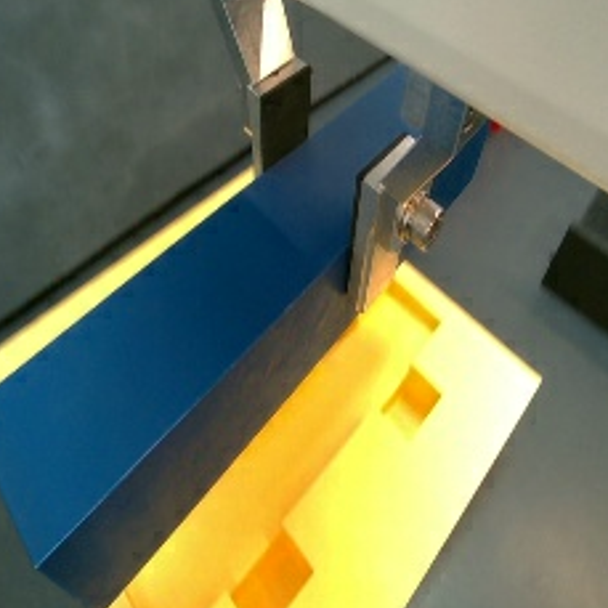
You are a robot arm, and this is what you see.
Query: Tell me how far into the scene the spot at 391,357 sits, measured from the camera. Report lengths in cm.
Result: ~25.7 centimetres
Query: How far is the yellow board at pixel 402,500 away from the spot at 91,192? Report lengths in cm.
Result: ~30.6 centimetres
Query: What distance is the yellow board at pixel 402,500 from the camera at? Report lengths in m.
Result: ~0.202 metres
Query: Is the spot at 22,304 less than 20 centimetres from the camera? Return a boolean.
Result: false
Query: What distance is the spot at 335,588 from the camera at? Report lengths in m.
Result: ~0.182 metres
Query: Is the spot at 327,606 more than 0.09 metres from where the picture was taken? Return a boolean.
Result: true
